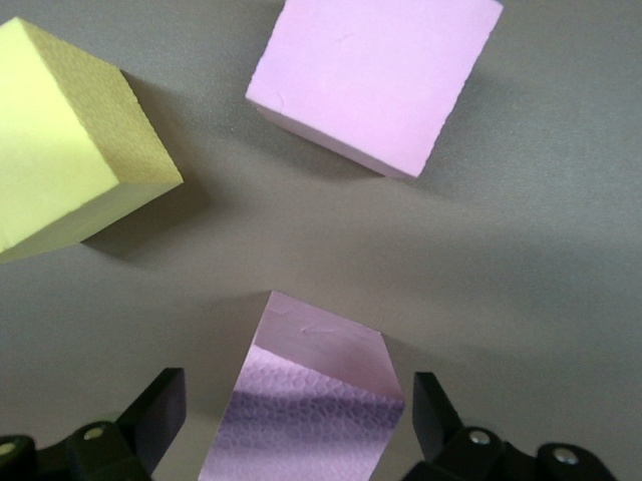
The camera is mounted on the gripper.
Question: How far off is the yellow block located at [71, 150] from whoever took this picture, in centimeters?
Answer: 13 cm

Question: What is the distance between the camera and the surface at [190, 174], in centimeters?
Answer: 19 cm

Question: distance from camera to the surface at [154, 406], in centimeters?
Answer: 12 cm

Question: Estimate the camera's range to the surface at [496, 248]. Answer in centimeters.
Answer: 19 cm

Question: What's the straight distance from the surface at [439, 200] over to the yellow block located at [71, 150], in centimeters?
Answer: 15 cm

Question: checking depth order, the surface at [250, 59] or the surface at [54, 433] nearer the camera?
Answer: The surface at [250, 59]

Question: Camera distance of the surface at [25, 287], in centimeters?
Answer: 20 cm

